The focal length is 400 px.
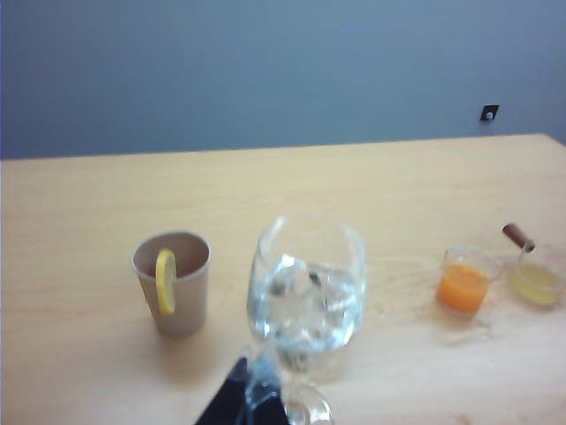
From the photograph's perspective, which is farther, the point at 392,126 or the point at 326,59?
the point at 392,126

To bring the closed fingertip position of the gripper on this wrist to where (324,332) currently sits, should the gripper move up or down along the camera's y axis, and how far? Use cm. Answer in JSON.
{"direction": "down", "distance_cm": 3.5}

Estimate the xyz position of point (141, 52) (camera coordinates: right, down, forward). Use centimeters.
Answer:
(-58.0, -62.4, 156.6)

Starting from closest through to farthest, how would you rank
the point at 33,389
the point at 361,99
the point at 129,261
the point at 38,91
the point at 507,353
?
the point at 33,389, the point at 507,353, the point at 129,261, the point at 38,91, the point at 361,99

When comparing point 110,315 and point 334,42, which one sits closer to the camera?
point 110,315

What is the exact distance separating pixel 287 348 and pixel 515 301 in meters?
0.371

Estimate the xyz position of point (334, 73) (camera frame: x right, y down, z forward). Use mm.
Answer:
(201, -635, 1831)

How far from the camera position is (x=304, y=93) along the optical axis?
1.838m

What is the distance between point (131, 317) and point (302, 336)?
0.266 metres

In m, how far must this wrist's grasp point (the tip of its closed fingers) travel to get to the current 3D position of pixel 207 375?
0.319

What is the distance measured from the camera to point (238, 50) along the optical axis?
5.425 ft

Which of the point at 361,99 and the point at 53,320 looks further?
the point at 361,99

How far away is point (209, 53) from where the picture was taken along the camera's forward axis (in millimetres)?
1628

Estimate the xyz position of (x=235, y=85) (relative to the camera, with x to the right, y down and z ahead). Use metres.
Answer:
(-0.236, -0.551, 1.730)

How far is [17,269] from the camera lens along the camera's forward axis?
0.486 m

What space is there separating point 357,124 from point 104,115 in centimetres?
115.9

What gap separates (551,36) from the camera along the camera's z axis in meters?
2.038

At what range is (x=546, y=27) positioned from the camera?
2.000 meters

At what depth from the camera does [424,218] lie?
62.5cm

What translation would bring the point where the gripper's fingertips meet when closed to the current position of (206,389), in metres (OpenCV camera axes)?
(-0.068, 0.124, 0.277)

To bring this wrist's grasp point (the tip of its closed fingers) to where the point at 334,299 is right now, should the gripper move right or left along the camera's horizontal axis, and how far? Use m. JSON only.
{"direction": "right", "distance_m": 0.038}

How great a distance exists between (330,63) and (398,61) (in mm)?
345

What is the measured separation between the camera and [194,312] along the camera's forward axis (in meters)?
0.401

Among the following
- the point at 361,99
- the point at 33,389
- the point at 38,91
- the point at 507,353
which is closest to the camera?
the point at 33,389

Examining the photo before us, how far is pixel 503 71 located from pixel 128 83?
182.9 centimetres

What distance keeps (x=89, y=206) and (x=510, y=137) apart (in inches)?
34.05

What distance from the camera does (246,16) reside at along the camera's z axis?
5.209ft
